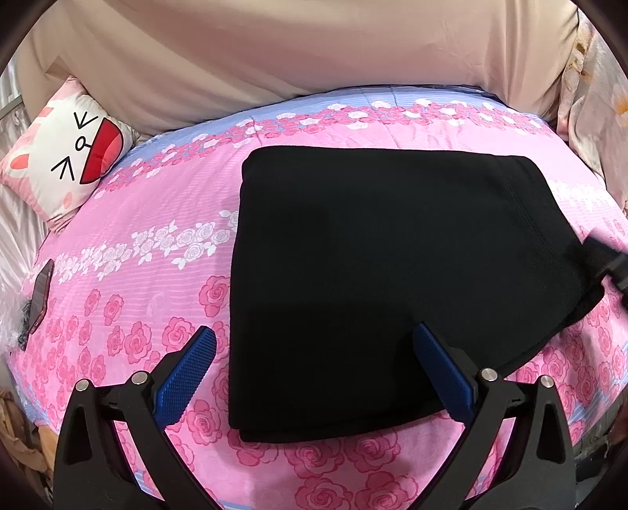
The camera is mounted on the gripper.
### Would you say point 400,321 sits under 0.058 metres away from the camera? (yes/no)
No

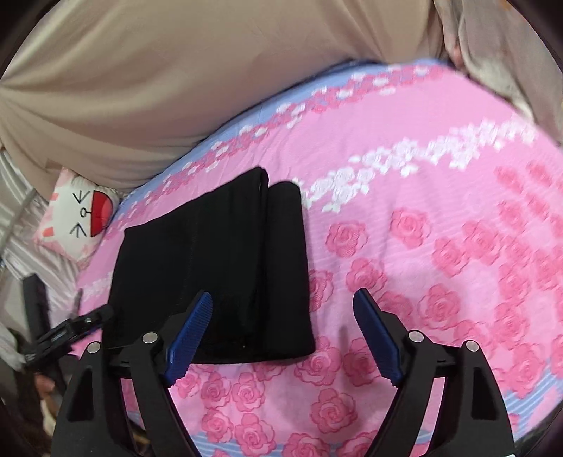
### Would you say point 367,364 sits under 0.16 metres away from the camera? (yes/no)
Yes

